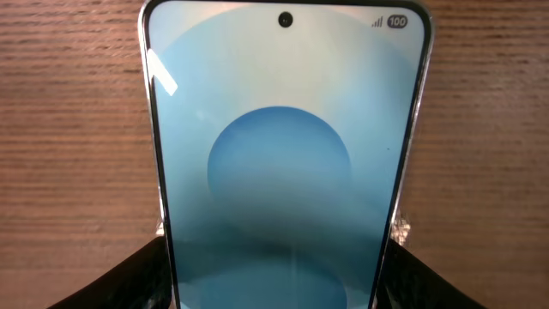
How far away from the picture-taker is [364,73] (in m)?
0.072

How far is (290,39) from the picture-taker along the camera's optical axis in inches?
2.74

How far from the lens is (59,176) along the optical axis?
94mm

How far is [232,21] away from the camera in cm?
6.8

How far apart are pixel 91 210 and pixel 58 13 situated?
0.063 m

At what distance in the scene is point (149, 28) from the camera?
69 millimetres

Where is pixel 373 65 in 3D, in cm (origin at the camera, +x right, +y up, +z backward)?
(2.5, 2.3, -7.1)

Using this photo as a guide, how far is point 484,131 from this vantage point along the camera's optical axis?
0.277ft

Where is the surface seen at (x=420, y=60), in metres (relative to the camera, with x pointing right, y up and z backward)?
(0.037, 0.024, -0.070)

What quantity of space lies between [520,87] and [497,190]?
0.033 metres

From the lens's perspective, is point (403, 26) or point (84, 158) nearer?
point (403, 26)

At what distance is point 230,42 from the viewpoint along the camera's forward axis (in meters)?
0.070

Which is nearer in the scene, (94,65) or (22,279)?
(94,65)

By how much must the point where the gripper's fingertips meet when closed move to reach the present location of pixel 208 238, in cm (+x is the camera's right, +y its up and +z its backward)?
(-2.0, 0.7, 0.7)

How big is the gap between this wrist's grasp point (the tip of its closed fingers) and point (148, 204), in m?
0.046

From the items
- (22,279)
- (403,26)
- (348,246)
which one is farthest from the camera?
(22,279)

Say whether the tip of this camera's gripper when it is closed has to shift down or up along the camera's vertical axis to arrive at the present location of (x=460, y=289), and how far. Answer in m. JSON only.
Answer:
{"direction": "down", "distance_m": 0.018}

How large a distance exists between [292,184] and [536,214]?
3.38 inches

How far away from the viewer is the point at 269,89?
0.073 m

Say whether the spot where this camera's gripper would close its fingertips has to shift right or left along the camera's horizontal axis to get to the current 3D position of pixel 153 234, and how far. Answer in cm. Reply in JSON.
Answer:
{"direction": "left", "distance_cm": 4.3}

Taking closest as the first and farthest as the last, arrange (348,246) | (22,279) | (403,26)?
(403,26), (348,246), (22,279)

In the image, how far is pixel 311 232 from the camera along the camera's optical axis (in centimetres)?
8.7

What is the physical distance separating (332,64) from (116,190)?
0.081m

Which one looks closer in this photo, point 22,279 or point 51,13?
point 51,13

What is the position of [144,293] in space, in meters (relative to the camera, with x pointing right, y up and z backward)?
(-0.038, -0.040, -0.080)

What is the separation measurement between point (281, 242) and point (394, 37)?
6.6 centimetres

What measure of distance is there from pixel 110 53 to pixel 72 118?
0.025 metres
